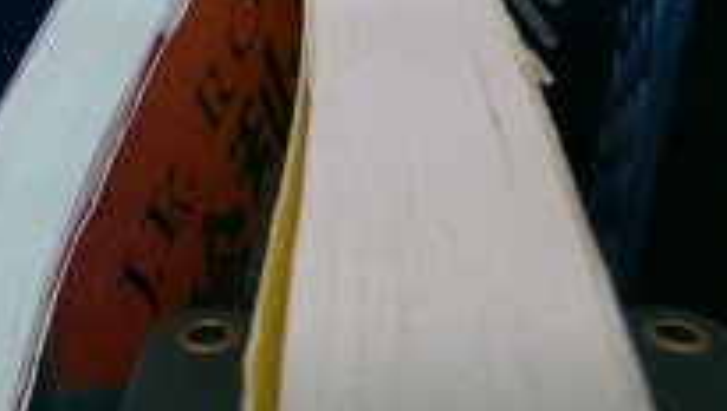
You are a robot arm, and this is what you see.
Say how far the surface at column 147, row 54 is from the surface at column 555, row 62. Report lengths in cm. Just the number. 19.9
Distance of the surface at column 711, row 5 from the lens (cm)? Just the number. 13.9
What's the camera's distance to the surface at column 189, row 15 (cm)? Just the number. 8.8
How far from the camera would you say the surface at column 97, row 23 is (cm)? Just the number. 8.6
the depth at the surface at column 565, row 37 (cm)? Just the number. 24.8
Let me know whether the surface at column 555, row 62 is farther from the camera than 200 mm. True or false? True
